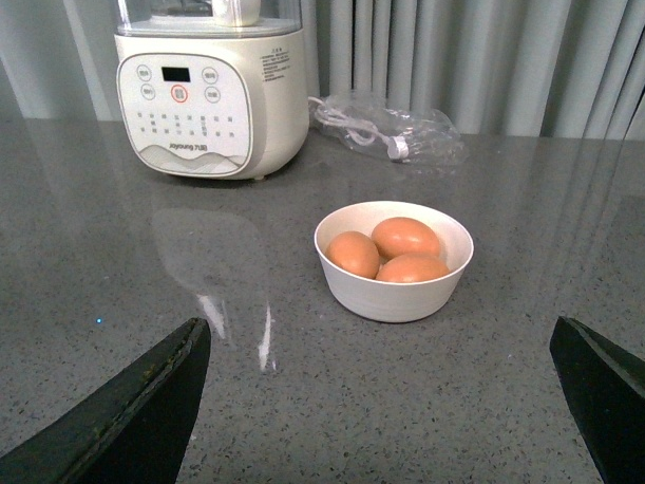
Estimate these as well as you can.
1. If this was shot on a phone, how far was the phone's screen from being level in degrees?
Approx. 59 degrees.
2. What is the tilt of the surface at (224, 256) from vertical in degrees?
Approx. 90 degrees.
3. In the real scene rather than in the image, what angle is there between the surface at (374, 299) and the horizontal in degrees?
Approx. 75 degrees.
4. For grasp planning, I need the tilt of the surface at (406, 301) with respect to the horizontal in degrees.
Approx. 75 degrees.
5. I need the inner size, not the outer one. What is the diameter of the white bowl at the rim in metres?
Approx. 0.109 m.
